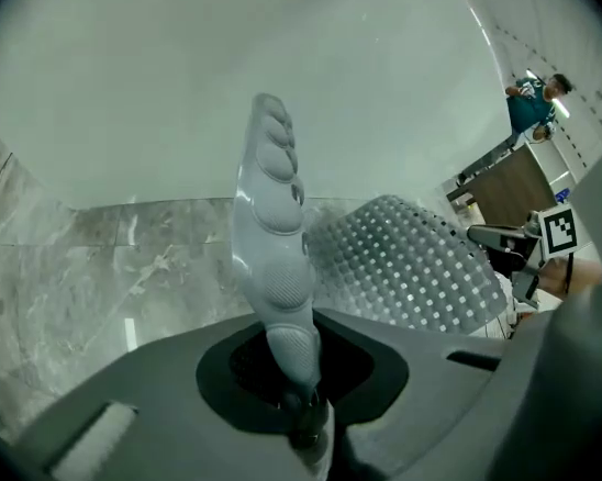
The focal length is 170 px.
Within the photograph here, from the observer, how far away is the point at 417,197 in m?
0.803

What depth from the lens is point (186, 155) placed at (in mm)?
271

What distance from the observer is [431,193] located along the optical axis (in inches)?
37.67

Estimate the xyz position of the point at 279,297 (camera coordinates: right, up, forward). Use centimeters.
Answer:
(-1.1, -2.9, 8.2)

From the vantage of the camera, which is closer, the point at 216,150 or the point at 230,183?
the point at 216,150

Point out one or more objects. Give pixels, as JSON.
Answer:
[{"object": "mat", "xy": [411, 263]}]

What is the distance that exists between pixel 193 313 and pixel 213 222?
0.223m

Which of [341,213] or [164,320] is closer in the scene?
[164,320]

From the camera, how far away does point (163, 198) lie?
34.1cm

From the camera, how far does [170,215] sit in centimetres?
35.3

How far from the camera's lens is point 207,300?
33.7 cm

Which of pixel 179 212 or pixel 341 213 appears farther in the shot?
pixel 341 213

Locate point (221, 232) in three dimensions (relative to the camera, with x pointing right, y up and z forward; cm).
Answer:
(-20.0, 1.9, 39.2)

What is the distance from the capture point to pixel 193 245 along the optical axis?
357 mm

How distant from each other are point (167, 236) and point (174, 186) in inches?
4.85

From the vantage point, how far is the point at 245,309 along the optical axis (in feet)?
1.211

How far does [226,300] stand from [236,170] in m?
0.301

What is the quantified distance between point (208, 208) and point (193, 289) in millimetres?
205
